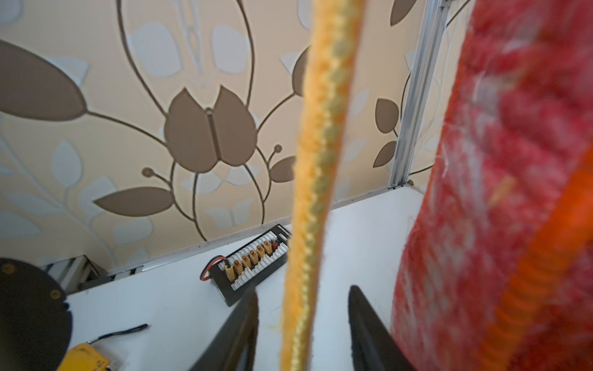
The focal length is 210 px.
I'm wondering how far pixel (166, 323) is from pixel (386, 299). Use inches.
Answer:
Around 12.1in.
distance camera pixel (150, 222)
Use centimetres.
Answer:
Around 39.9cm.
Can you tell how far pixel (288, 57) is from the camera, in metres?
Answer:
Around 0.371m.
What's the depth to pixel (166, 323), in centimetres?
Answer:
Around 28.1cm.
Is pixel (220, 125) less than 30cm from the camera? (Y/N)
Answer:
N.
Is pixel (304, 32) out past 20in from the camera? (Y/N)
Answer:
N.
